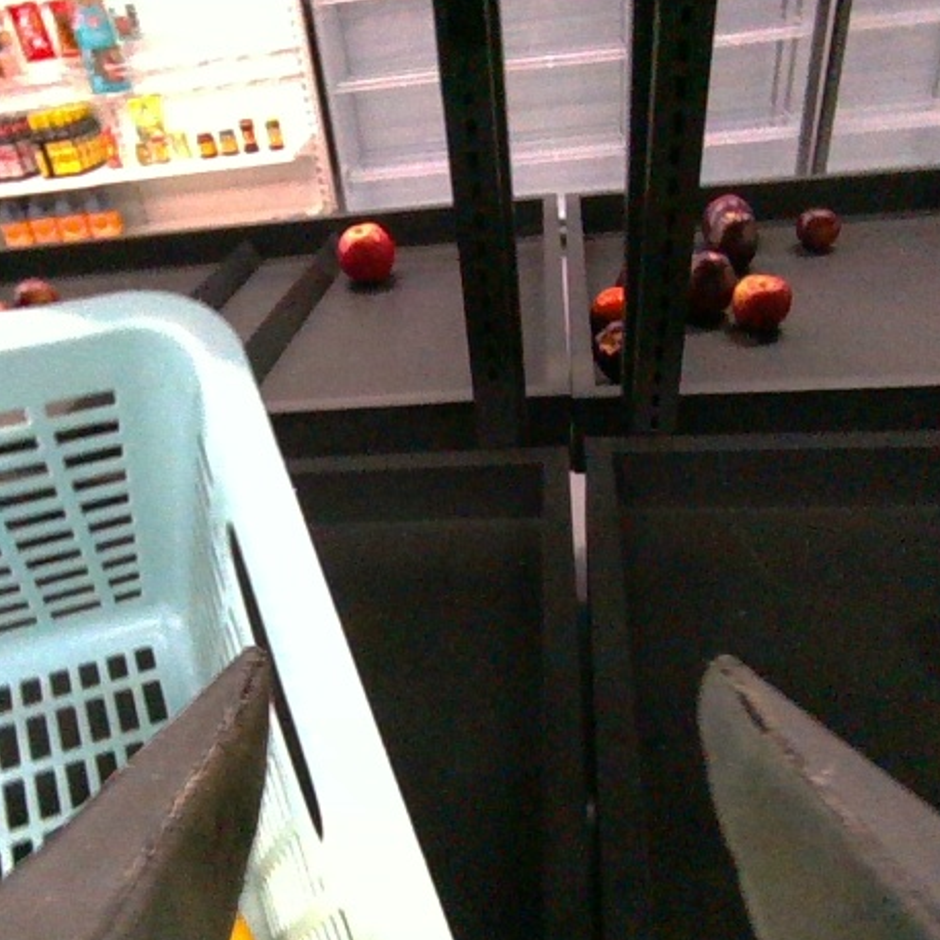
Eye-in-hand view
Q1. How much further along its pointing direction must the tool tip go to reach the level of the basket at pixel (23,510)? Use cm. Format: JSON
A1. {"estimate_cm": 20.8}

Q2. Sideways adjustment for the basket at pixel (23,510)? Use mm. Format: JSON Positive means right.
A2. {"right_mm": -171}

